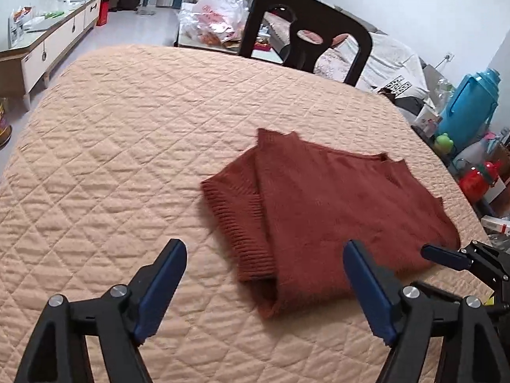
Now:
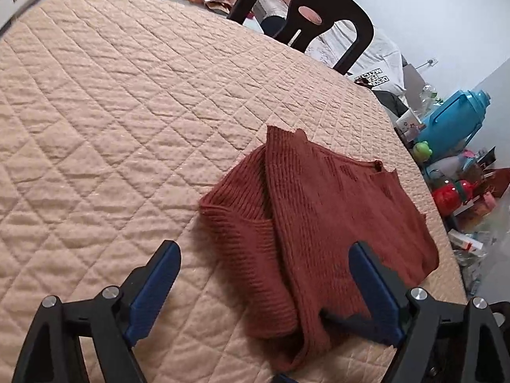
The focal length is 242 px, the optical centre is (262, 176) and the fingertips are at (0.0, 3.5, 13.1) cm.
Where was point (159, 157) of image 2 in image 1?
[175, 158]
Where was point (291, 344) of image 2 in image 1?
[273, 293]
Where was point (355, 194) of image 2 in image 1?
[353, 180]
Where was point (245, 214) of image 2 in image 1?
[239, 192]
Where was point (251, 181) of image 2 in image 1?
[246, 170]
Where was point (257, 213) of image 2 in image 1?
[249, 191]
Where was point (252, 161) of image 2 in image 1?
[246, 156]
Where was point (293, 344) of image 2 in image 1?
[274, 293]
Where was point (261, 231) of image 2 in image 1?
[251, 203]
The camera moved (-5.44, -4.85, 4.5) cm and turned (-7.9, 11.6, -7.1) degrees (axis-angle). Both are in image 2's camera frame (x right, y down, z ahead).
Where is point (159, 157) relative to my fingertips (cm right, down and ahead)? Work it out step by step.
Match in image 1: (175, 158)
Lens distortion: small
Corrected for the turn = (175, 158) rotated by (7.9, -11.6, 7.1) degrees = (117, 105)
Parallax in y = 105 − 157 = -52 px
Pixels from centre = 105 − 176 = -71 px
Depth = (focal length × move down − pixels from centre × move ahead) / parallax = (242 × (-4.85) − (-71) × 4.5) / (-52) = (-1173.7 − (-319.5)) / (-52) = -854.2 / (-52) = 16.4 cm
Right of the camera ≈ -7.4 cm
Down from the camera ≈ -1.4 cm
Offset = (right, down, depth) − fingertips = (-7.4, -1.4, 16.4) − (0.0, 3.5, 13.1) = (-7.4, -4.9, 3.3) cm
Between the fingers? no
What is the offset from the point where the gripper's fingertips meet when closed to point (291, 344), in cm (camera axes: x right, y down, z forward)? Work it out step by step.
Match in image 1: (273, 293)
Lens distortion: too large to triangulate
Estimated depth ≈ 13.7 cm
Right of the camera ≈ 2.0 cm
Down from the camera ≈ 11.6 cm
Offset = (right, down, depth) − fingertips = (2.0, 11.6, 13.7) − (0.0, 3.5, 13.1) = (2.0, 8.1, 0.6) cm
Between the fingers? no
